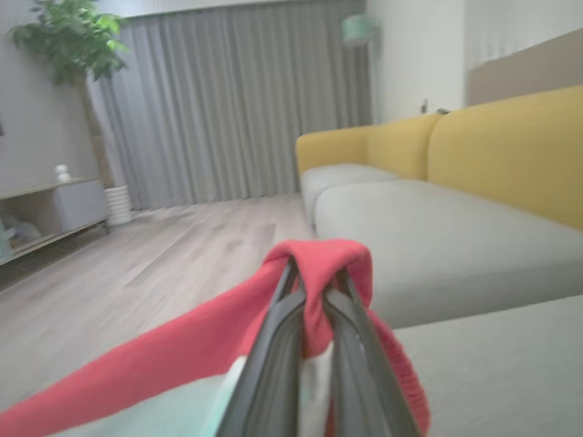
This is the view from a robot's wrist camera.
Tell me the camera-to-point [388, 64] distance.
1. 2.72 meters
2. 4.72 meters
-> 1
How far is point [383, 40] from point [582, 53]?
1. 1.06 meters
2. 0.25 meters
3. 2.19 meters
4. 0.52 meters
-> 3
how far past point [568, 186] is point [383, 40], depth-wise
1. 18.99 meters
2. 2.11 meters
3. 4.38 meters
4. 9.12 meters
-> 2
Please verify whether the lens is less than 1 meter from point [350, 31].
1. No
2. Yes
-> 1
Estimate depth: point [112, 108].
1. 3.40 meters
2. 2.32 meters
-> 1
